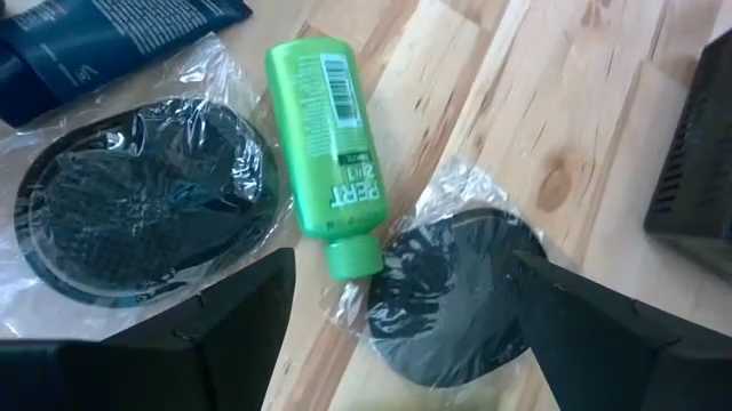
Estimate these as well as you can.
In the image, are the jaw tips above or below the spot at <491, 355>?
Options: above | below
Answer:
above
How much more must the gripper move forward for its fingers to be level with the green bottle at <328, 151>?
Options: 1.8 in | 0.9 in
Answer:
1.8 in
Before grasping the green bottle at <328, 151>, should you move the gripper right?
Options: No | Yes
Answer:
No
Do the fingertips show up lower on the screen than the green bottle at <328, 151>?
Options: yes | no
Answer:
yes
